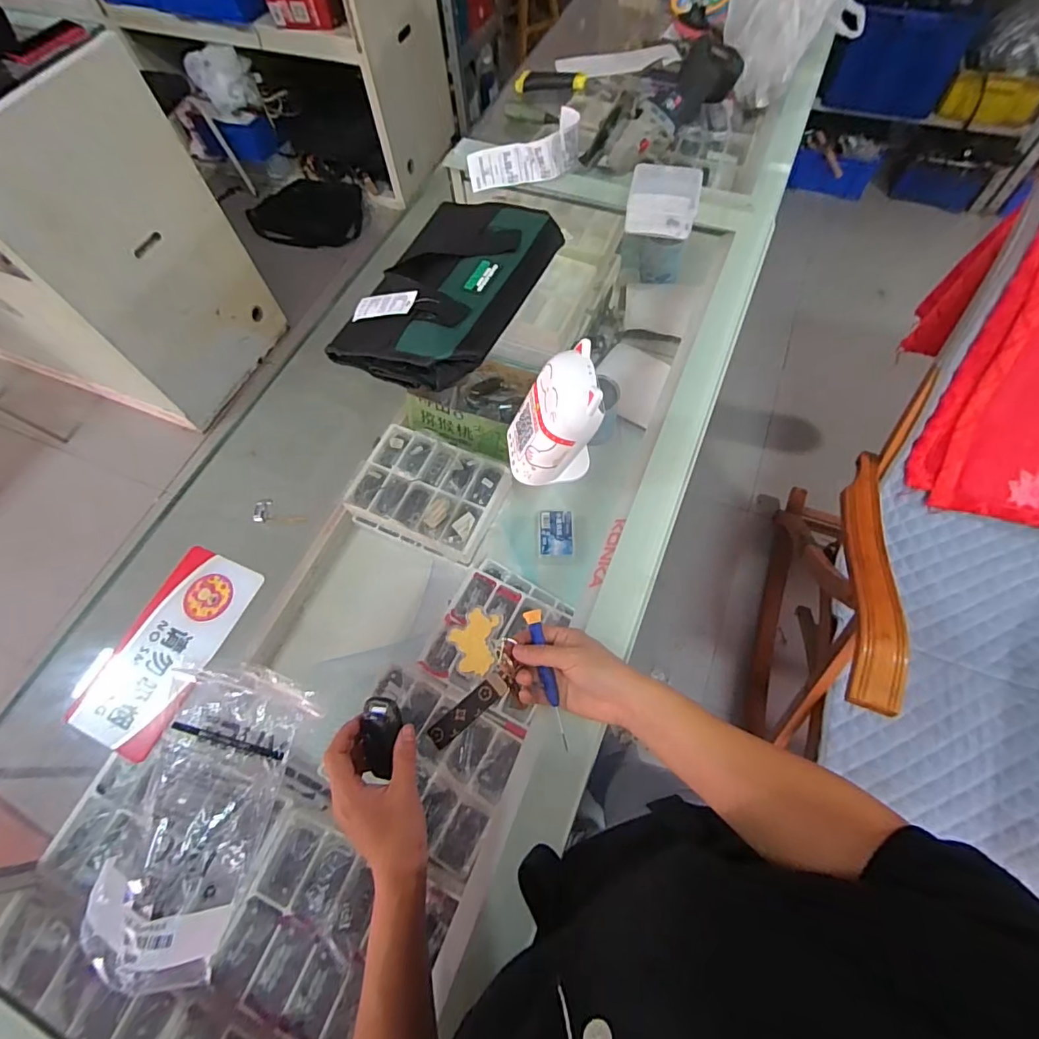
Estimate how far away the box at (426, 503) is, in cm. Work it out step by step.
Edges: (363, 465), (493, 518)
Real size ≈ 24.6 cm
Size in pixels = √((493 - 363)² + (518 - 465)²) = 140 px
Focal length ≈ 500 px
Distance from the camera = focal length · real size / size in pixels = 500 · 24.6 / 140 = 87.9 cm
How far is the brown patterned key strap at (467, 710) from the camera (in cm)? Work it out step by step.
Edges: (430, 743), (503, 678)
Real size ≈ 9.1 cm
Size in pixels = √((503 - 430)² + (743 - 678)²) = 98 px
Distance from the camera = focal length · real size / size in pixels = 500 · 9.1 / 98 = 46.4 cm
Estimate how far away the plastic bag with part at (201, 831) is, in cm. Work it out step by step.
Edges: (265, 670), (124, 993)
Real size ≈ 30.4 cm
Size in pixels = √((265 - 124)² + (993 - 670)²) = 352 px
Distance from the camera = focal length · real size / size in pixels = 500 · 30.4 / 352 = 43.2 cm
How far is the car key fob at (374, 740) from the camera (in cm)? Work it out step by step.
Edges: (386, 697), (367, 781)
Real size ≈ 7.5 cm
Size in pixels = √((386 - 367)² + (781 - 697)²) = 86 px
Distance from the camera = focal length · real size / size in pixels = 500 · 7.5 / 86 = 43.6 cm
